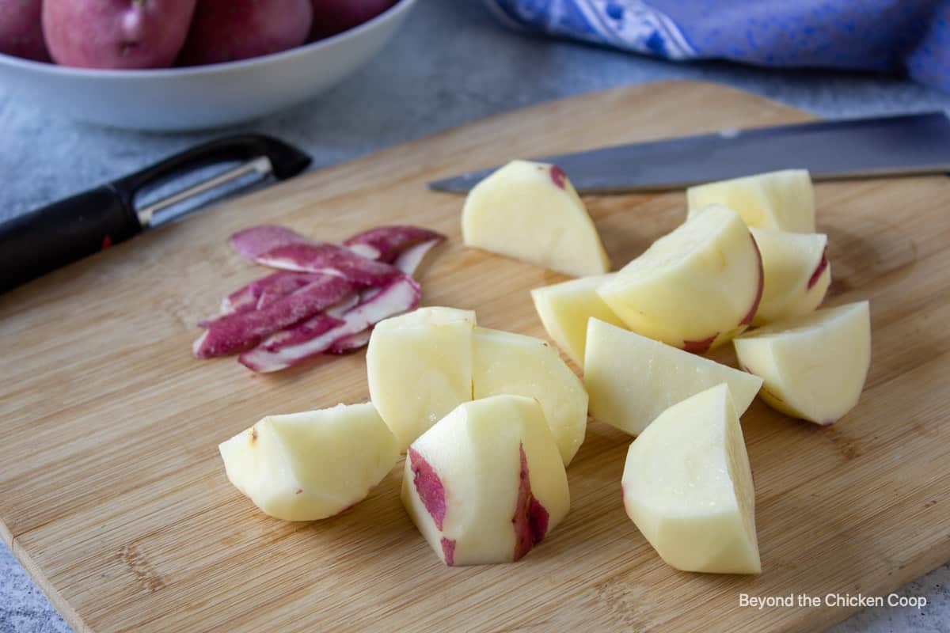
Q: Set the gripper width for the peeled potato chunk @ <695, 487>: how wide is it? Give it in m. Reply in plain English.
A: Close to 0.034 m.
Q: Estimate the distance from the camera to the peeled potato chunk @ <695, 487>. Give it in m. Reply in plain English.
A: It's roughly 0.392 m from the lens.
